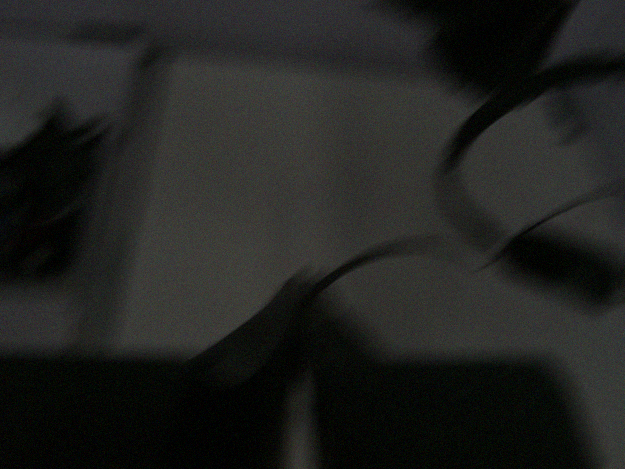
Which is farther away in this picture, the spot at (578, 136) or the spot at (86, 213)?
the spot at (578, 136)
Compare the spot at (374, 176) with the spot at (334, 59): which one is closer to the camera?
the spot at (374, 176)
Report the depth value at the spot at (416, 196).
59.5 centimetres
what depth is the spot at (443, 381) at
3.3 centimetres
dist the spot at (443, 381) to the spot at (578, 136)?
81.8 centimetres
